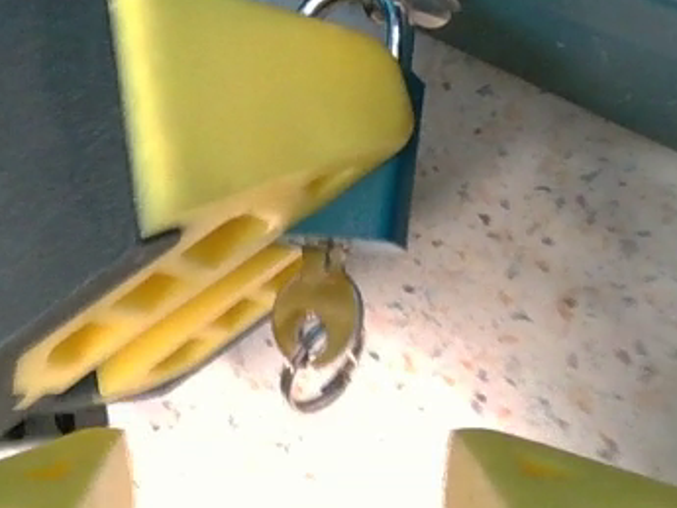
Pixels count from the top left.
From this vantage point, how far off is the spot at pixel x=548, y=201, in cm?
14.8 cm
What's the spatial distance between the key at x=316, y=299 and the small blue-bodied padlock at x=379, y=206, in cm?
1.6 cm
Depth to the key at x=316, y=299, please. I need it in cm.
10.7 cm
